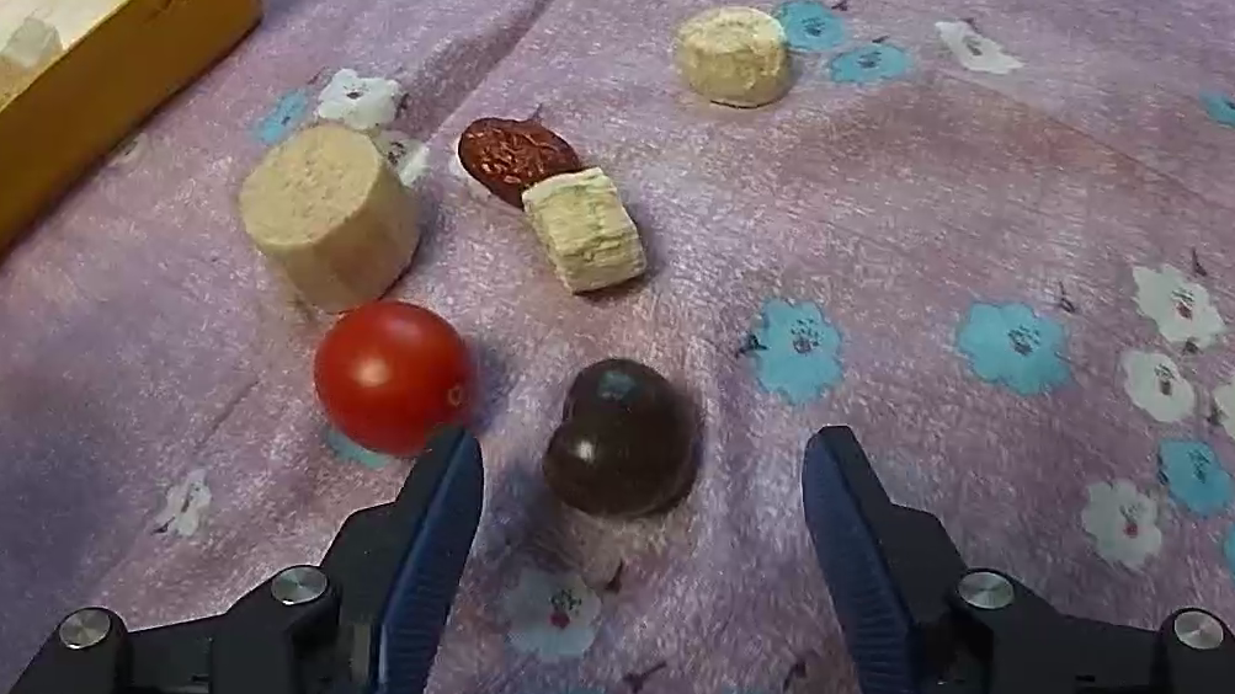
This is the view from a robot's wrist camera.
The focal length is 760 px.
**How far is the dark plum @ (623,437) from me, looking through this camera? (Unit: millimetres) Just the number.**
121

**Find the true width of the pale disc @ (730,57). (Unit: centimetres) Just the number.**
3.0

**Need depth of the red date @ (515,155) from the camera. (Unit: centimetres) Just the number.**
16.9

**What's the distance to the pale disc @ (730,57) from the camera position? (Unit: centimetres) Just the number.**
18.6

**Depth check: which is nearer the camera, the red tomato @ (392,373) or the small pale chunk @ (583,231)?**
red tomato

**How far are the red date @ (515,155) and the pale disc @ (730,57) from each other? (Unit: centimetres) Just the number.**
6.0

